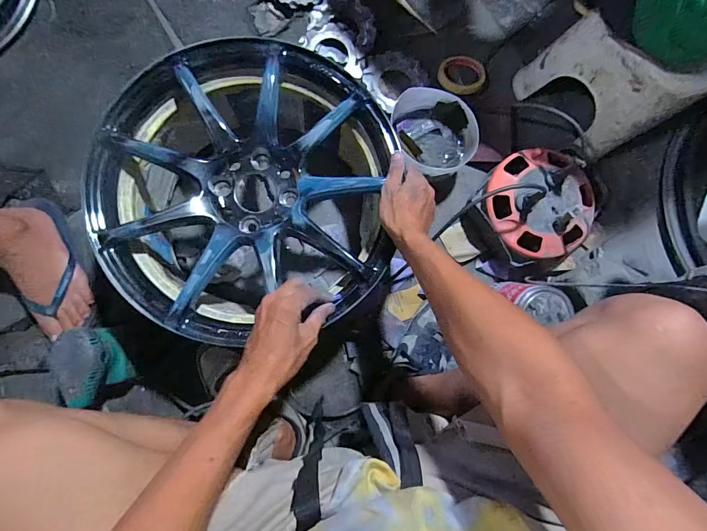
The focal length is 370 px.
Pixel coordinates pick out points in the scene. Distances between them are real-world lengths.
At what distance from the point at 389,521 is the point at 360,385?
1.259 feet

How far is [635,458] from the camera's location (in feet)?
0.730

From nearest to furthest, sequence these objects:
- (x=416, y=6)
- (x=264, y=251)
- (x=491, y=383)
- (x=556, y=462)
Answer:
(x=556, y=462) < (x=491, y=383) < (x=264, y=251) < (x=416, y=6)

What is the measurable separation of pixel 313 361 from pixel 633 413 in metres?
0.471

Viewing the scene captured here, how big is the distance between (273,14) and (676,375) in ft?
2.764

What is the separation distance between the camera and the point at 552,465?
0.243 metres

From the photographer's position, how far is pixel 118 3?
69.4cm

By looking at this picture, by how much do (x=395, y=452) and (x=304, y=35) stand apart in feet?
2.440

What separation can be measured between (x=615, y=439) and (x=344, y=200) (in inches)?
22.07

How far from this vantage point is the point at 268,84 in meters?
0.517

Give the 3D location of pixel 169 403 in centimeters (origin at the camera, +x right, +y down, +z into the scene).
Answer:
(-32.8, 24.6, 65.5)

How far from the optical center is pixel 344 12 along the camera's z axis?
0.717 metres

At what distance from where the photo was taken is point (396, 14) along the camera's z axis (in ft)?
2.405

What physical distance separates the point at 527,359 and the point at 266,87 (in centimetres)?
47.3

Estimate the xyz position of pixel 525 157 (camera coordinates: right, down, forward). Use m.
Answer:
(0.310, -0.194, 0.658)

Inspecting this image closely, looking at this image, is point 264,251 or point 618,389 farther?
point 264,251

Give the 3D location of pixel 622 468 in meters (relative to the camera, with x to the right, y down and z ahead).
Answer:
(0.160, 0.120, 0.217)

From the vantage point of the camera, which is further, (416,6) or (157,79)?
(416,6)

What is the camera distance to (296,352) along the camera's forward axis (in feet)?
1.292

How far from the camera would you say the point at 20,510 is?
29.3 cm

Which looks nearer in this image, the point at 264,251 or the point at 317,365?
the point at 264,251

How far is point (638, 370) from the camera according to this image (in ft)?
1.065

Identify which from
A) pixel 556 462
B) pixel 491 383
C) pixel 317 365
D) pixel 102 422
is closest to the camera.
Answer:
pixel 556 462
